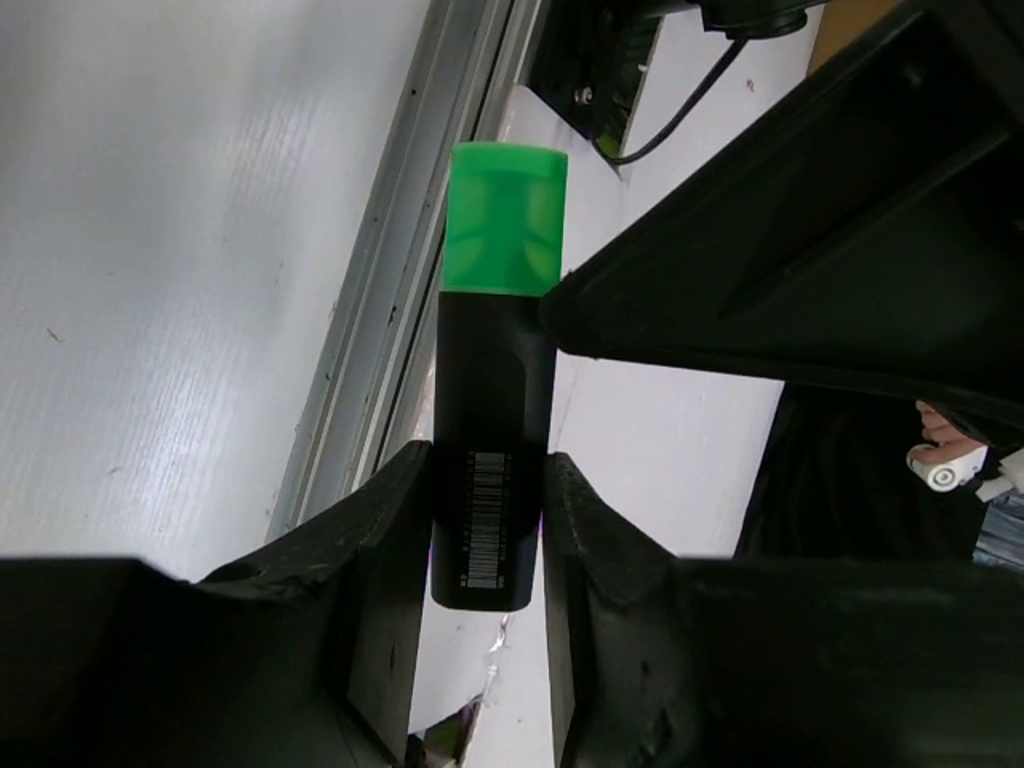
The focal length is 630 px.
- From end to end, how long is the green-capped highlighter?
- 10.5 cm
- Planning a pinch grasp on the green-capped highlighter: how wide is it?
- 2.6 cm
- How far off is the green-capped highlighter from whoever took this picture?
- 13.9 cm
